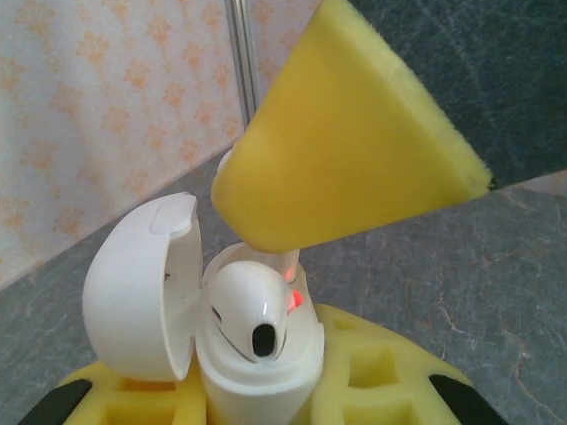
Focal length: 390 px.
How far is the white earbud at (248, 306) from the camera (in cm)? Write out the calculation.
Physical size ≈ 1.3 cm
Edge pixels: (237, 350), (260, 263)
Size in the image = √((260 − 237)² + (350 − 263)²) = 90 px
Distance from the camera = focal length × physical size ÷ size in the image = 390 × 1.3 ÷ 90 = 5.6 cm
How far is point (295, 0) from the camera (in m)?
0.772
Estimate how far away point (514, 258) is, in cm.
50.5
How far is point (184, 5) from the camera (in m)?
0.758
